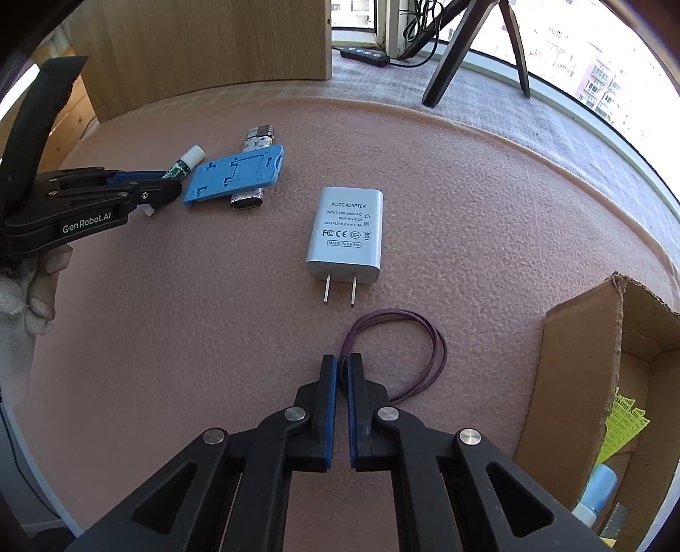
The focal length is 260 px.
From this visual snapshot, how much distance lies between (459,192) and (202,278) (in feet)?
0.580

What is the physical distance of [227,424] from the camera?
0.395 feet

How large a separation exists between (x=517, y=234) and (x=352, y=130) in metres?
0.147

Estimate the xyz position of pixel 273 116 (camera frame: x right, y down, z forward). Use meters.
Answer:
(-0.061, -0.162, 0.193)

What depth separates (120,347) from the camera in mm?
137

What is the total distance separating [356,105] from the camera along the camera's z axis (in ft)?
0.618

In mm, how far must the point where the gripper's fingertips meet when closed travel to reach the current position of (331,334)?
18

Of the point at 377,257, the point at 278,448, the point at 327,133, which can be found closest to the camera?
the point at 278,448

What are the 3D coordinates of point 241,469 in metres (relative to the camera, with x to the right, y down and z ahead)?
(-0.030, 0.052, 0.061)

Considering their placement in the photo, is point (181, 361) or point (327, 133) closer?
point (181, 361)

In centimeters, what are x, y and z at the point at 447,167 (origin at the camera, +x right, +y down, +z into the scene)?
(7.7, -9.3, 16.3)

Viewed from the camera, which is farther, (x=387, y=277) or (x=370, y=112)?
(x=370, y=112)

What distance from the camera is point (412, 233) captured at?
148 mm

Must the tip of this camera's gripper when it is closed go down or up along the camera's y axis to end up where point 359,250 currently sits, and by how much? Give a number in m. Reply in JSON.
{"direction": "up", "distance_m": 0.057}

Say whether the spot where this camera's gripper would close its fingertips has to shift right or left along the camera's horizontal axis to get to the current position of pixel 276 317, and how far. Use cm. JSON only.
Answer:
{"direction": "left", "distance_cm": 3.6}

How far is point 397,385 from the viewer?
12.3cm

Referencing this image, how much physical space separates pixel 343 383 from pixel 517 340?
101 millimetres

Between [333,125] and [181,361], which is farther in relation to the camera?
[333,125]

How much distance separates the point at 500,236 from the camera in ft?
0.473

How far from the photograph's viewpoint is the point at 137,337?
13.8 cm

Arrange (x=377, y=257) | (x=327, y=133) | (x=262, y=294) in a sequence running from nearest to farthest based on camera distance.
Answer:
(x=377, y=257) < (x=262, y=294) < (x=327, y=133)

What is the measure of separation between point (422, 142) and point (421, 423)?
0.626 feet

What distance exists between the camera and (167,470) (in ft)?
0.152

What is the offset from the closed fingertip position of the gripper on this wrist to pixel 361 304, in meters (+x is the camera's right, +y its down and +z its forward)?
(0.009, -0.032, 0.007)

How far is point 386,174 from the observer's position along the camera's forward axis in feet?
0.533

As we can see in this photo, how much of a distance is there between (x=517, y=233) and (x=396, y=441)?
15.3cm

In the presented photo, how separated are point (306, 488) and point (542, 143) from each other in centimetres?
35.3
